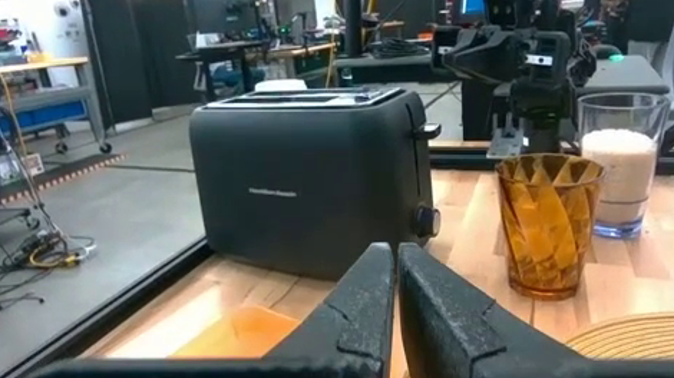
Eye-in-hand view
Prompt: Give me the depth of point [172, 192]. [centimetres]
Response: The depth is 336 centimetres.

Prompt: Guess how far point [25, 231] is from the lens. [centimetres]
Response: About 283 centimetres from the camera.

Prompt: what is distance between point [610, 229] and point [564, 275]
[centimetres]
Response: Close to 15 centimetres.

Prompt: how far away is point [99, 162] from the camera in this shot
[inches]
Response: It's 166 inches away.

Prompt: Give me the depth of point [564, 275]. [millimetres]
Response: I'd say 400 millimetres.

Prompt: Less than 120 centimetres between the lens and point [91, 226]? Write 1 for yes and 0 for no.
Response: 0

